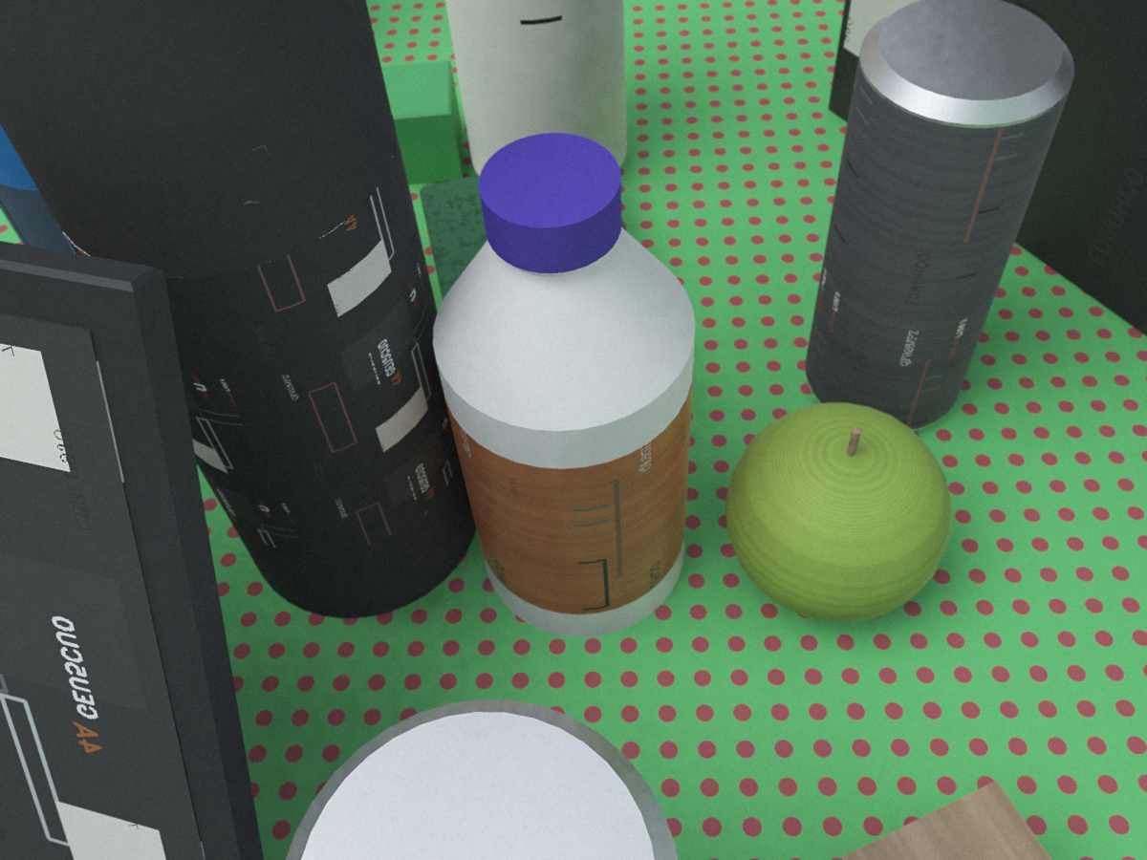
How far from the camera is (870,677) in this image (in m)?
0.32

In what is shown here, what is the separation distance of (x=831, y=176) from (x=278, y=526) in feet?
0.90

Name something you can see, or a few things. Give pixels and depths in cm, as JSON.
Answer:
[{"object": "cube", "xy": [426, 119], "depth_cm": 43.4}, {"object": "can", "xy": [930, 199], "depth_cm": 28.6}]

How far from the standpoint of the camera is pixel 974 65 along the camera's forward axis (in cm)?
27.3

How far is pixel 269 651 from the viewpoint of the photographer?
33.5cm

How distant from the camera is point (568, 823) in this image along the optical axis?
0.18 meters

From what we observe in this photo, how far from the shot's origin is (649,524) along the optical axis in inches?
11.54

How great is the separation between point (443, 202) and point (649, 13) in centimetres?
18.3

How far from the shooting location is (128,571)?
0.20 meters

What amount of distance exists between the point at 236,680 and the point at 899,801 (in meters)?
0.20

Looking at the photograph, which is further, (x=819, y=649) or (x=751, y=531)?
(x=819, y=649)

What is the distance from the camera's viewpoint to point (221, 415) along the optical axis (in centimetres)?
25.8

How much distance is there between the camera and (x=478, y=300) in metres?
0.25

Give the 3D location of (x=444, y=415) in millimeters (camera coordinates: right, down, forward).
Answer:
(-36, -4, 304)

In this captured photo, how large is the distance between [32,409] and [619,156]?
305mm

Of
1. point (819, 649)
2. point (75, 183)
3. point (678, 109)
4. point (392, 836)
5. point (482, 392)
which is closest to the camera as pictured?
point (392, 836)

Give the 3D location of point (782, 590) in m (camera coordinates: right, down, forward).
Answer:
(0.058, 0.044, 0.304)

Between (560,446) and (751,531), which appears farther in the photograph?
(751,531)
